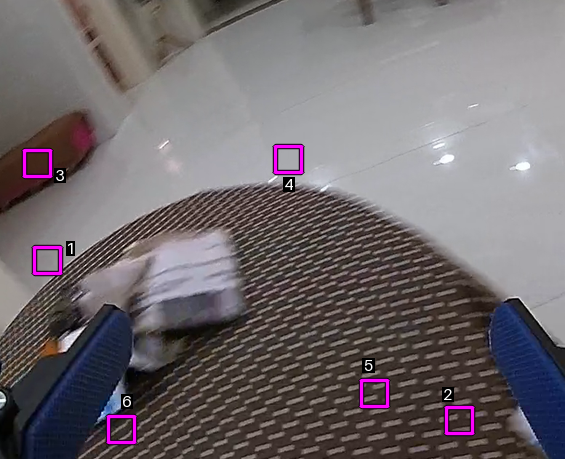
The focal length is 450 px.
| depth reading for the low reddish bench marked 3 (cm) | 316.9 |
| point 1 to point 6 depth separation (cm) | 199.2 |
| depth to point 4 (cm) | 194.8 |
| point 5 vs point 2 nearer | point 2 |
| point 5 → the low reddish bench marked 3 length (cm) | 357.2 |
